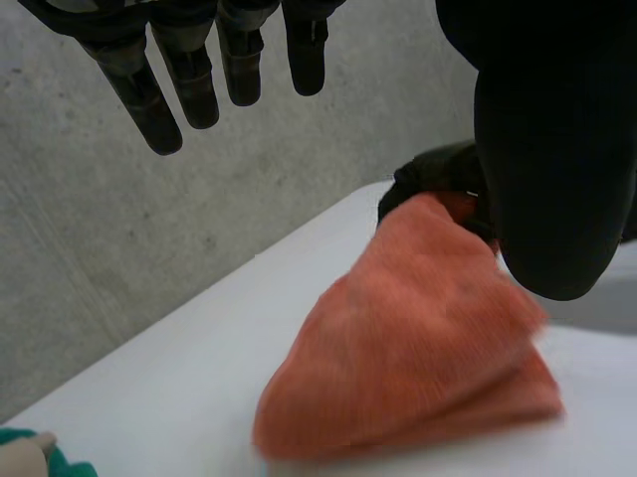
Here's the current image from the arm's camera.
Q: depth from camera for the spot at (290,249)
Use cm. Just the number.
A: 73.2
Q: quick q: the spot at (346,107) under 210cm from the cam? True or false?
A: True
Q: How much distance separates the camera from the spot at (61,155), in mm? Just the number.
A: 579
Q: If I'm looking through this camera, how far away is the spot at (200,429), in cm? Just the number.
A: 35.2
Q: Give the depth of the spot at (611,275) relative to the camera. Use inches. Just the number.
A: 13.0
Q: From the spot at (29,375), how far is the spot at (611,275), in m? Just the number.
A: 0.720
